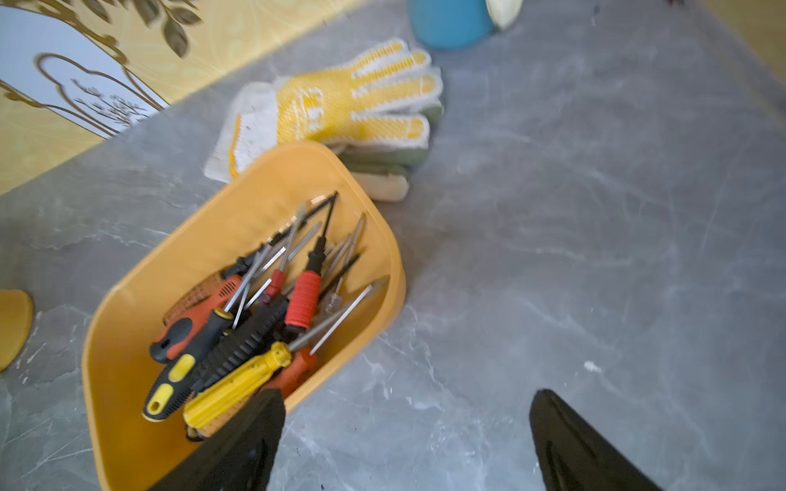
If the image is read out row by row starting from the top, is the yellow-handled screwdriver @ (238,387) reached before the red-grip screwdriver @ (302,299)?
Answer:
no
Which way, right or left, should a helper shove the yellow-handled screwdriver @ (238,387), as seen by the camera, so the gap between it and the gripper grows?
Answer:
left
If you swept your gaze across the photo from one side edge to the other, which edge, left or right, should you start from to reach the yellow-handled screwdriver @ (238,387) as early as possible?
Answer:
left
